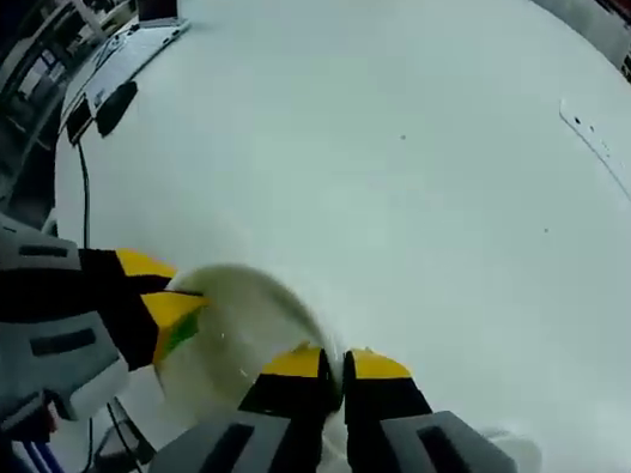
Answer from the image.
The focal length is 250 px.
Checking the surface at (380, 337) against the surface at (253, 105), the one with less depth is the surface at (380, 337).
Along the camera's viewing axis, the surface at (400, 189) is 184 mm out.
Looking at the surface at (368, 17) and the surface at (157, 232), what sits nearer the lens is the surface at (157, 232).
Seen from the camera, the surface at (329, 134) lies at a depth of 206 mm.
The surface at (247, 176) appears at a camera distance of 209 mm.
Taking depth into account, the surface at (368, 17) and the surface at (400, 189) are 288 mm apart.
